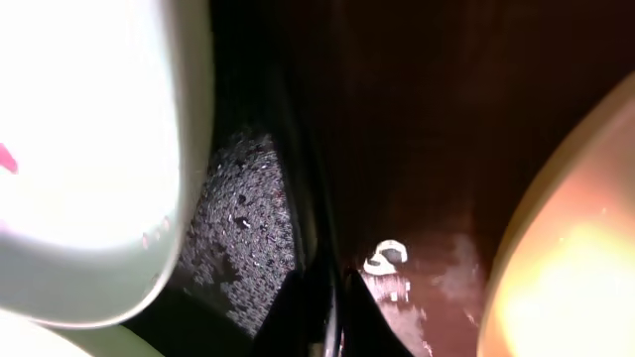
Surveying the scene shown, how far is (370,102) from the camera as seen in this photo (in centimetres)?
8.0

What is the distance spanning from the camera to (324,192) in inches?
3.59

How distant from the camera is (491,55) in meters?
0.07

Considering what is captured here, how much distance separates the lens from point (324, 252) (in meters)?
0.10

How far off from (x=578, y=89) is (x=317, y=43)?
5.9 centimetres

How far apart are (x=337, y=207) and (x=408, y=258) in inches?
1.04

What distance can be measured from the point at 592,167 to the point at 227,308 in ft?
0.40

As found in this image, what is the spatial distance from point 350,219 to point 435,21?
0.180ft

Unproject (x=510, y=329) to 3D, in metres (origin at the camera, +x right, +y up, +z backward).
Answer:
(0.057, -0.045, -0.093)

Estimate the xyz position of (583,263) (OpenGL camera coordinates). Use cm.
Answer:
(6.6, -2.1, -7.9)

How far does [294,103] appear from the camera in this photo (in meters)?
0.09

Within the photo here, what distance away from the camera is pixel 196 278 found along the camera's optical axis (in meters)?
0.12

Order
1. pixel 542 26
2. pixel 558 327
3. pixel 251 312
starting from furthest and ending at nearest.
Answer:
pixel 251 312
pixel 558 327
pixel 542 26

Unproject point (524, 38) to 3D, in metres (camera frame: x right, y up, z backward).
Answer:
(0.044, 0.029, -0.067)

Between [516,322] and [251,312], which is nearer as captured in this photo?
[516,322]

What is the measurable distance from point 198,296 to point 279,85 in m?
0.09

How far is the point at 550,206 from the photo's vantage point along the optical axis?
75 mm

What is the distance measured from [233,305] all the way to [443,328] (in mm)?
75

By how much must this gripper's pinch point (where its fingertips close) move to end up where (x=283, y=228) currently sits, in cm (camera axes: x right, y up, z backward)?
(-1.0, 1.8, -0.9)

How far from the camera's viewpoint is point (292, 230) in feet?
0.33

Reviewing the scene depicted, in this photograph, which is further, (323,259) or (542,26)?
(323,259)

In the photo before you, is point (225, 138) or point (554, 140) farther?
point (225, 138)

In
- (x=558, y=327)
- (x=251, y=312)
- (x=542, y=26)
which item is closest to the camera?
(x=542, y=26)

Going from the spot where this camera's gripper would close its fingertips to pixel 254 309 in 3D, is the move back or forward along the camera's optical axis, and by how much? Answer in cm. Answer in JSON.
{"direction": "forward", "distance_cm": 2.6}

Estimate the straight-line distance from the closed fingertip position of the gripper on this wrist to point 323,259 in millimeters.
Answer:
11

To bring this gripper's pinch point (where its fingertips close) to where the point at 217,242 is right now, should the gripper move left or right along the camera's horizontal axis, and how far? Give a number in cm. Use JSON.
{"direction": "left", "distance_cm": 3.4}

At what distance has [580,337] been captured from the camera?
88 mm
